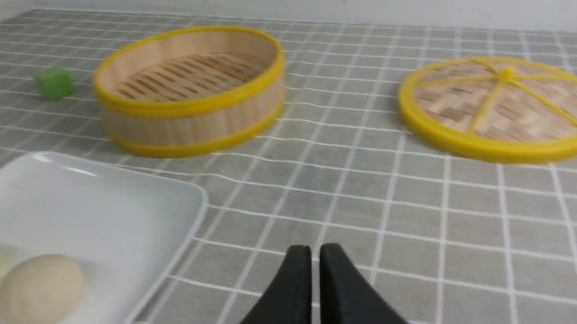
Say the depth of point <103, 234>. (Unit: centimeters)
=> About 35.9 cm from the camera.
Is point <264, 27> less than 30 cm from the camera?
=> no
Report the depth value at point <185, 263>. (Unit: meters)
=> Estimated at 0.332 m.
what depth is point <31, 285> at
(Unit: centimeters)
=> Around 27.5 cm.
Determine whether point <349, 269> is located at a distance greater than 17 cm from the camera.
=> no
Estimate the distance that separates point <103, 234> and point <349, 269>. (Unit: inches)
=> Approximately 12.6 in.
